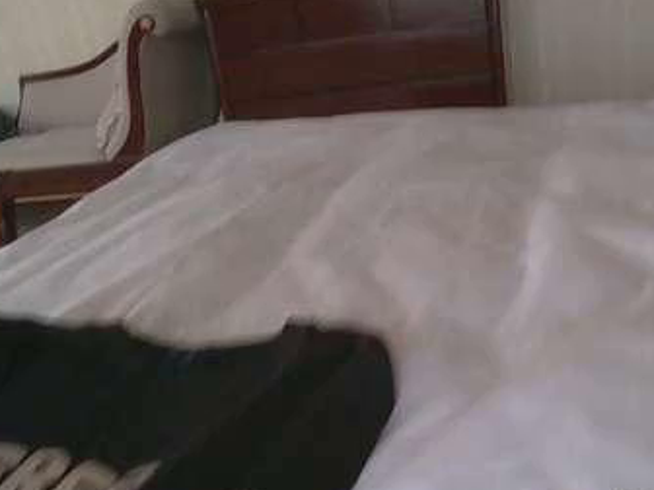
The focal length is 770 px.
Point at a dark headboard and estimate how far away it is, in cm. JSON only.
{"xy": [399, 35], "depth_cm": 278.9}
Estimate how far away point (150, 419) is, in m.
0.549
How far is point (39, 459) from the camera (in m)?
0.523
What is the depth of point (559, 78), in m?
3.172
